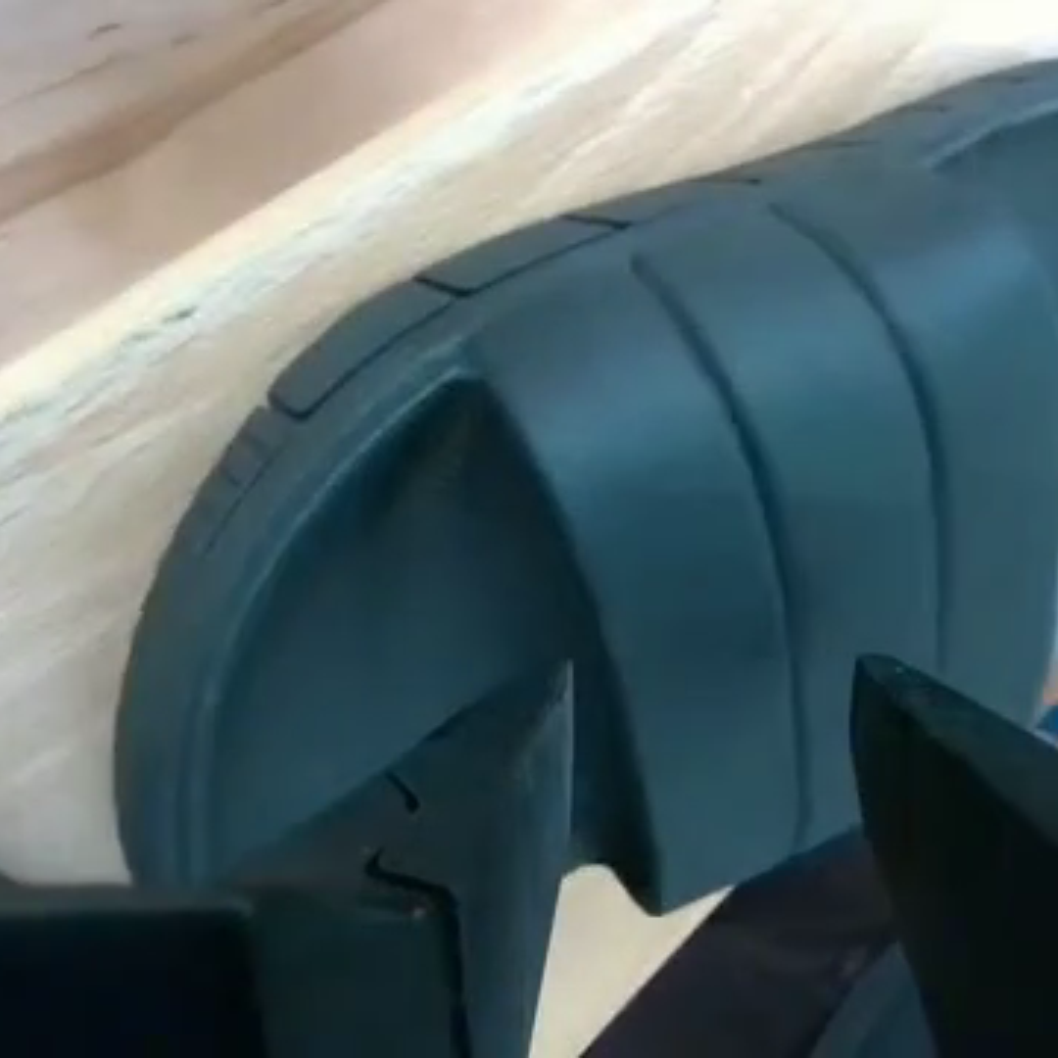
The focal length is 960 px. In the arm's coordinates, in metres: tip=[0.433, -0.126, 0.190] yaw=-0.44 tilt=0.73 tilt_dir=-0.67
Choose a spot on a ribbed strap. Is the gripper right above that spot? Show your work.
Ribbed strap: at (792, 559)
Spot straight below the gripper: (446, 513)
Offset right in the picture ≈ 0.025 m
Offset up in the picture ≈ 0.003 m
Picture right, in the arm's axes = (cos(yaw), sin(yaw)) = (cos(-0.44), sin(-0.44)) = (0.905, -0.426)
Picture up, in the arm's axes = (-sin(yaw), cos(yaw)) = (0.426, 0.905)
Move = offset right × picture right + offset up × picture up = 0.025 × (0.905, -0.426) + 0.003 × (0.426, 0.905) = (0.024, -0.008) m
Goal = tip + move = (0.433, -0.126) + (0.024, -0.008) = (0.457, -0.134) m
Distance to move = √(0.024² + (-0.008)²) = 0.025 m
Lined up (within 0.02 m)? 0.025 ≥ 0.02, so no
